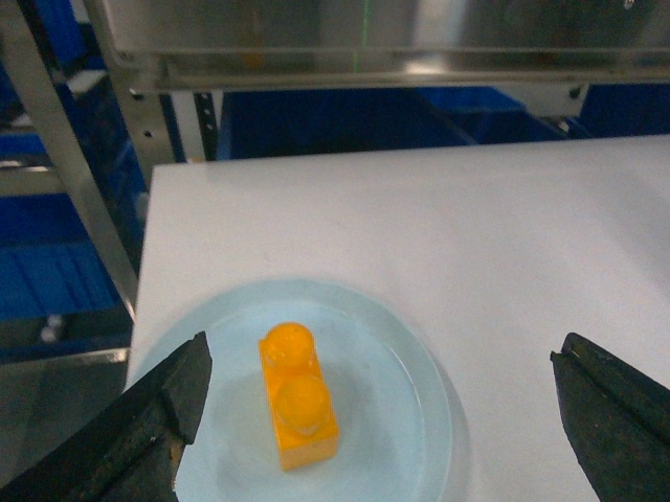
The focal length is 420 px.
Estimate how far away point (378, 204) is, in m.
0.392
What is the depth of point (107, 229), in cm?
57.2
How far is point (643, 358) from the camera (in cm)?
30.0
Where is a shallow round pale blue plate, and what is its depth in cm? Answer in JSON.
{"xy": [380, 373], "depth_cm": 26.8}
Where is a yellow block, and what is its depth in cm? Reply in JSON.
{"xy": [298, 396], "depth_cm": 19.6}
